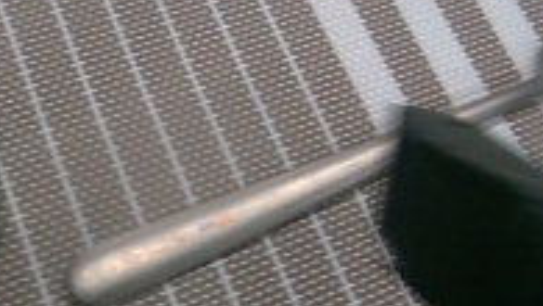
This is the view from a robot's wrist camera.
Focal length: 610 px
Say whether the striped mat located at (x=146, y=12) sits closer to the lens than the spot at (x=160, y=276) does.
no

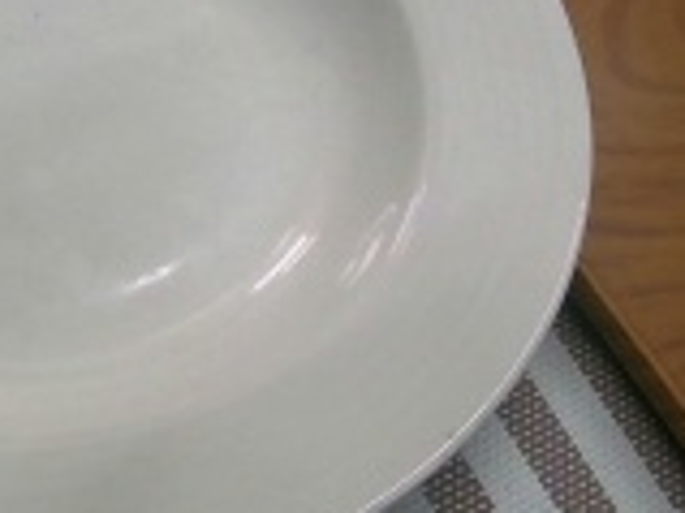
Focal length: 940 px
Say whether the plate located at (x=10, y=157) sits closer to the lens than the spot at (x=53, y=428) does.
no

